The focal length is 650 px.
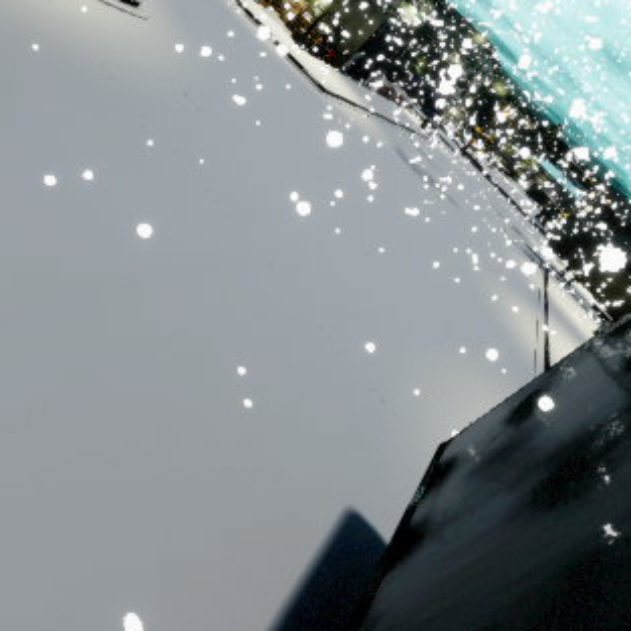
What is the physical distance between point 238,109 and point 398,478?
37.9ft

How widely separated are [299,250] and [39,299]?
24.2 ft

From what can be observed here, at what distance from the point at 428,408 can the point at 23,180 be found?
330 inches

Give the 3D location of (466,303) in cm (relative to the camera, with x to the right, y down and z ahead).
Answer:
(483, -55, 2188)

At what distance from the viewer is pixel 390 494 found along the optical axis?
30.7 feet

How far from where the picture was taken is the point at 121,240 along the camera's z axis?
8270mm

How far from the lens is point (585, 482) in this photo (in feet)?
13.3

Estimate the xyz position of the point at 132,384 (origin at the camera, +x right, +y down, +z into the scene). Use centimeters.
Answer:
(-192, 67, 666)

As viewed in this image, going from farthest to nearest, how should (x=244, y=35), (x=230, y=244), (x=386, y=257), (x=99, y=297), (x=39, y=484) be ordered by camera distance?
(x=244, y=35) → (x=386, y=257) → (x=230, y=244) → (x=99, y=297) → (x=39, y=484)

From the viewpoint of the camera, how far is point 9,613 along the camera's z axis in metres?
4.33

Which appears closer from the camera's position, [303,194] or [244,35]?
[303,194]

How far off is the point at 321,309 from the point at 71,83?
5.97m

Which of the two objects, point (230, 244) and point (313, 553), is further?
point (230, 244)

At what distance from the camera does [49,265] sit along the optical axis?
683cm

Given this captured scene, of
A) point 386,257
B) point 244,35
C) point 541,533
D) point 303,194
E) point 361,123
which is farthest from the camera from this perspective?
point 361,123

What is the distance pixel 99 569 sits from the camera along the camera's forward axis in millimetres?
5066

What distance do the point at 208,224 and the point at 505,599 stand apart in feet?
26.9

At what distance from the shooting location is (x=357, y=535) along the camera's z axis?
26.5 ft

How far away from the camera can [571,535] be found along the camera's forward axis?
12.0 feet

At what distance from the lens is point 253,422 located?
7.91 m

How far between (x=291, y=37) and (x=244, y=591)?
35817 millimetres

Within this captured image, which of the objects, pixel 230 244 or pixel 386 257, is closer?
pixel 230 244

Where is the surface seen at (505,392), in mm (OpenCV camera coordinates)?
(4774, 1821, 17671)
